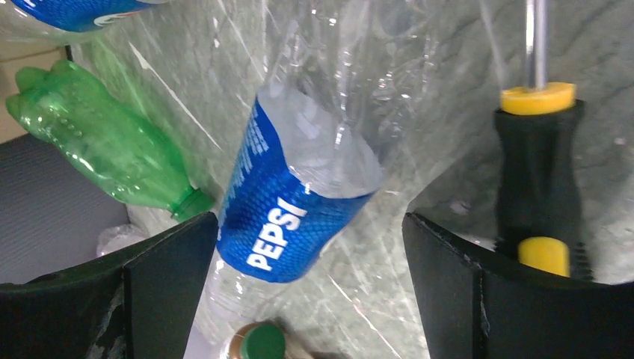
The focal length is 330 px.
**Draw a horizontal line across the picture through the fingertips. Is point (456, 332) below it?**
yes

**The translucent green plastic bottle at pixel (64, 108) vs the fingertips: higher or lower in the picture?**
higher

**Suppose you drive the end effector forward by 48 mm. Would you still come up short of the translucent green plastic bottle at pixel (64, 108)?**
yes

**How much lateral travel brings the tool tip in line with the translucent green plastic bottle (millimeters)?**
left: 176

